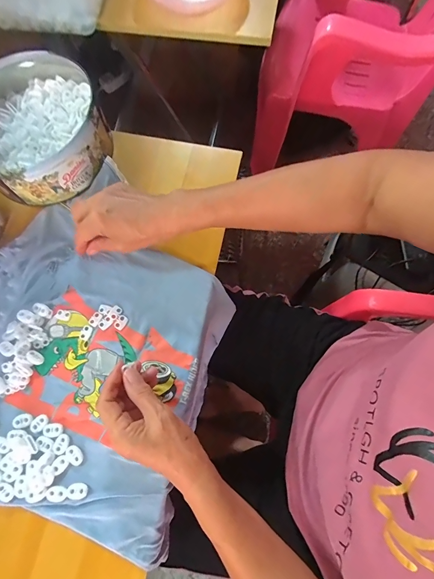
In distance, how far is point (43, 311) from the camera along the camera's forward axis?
38.6cm

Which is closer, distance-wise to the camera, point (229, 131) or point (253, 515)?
point (253, 515)

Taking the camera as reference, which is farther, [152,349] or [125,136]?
[125,136]

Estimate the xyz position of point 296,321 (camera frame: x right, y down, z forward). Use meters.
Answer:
(0.130, 0.055, 0.534)

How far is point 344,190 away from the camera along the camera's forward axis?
1.107 ft

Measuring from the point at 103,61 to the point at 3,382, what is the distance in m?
1.17

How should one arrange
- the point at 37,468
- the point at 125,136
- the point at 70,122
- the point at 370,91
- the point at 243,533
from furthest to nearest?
the point at 370,91, the point at 125,136, the point at 70,122, the point at 37,468, the point at 243,533

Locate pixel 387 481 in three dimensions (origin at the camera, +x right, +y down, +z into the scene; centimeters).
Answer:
(11.5, 13.1, 21.2)

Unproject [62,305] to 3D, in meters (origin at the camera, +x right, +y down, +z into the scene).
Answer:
(-0.200, 0.022, 0.397)

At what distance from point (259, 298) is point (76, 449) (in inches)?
13.90

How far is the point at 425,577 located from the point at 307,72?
2.656ft

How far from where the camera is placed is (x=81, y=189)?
0.45 meters

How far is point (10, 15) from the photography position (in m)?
0.53

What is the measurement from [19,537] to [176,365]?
25.9 cm

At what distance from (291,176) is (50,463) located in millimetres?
410

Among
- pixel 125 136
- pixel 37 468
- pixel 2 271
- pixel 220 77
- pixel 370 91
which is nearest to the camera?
pixel 37 468

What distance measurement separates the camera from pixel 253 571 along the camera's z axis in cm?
26.8

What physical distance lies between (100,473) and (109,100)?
1315 mm

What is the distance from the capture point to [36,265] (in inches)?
16.23

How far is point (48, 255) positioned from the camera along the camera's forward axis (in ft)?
1.37

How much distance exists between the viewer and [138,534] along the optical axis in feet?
1.02

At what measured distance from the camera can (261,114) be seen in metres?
0.89
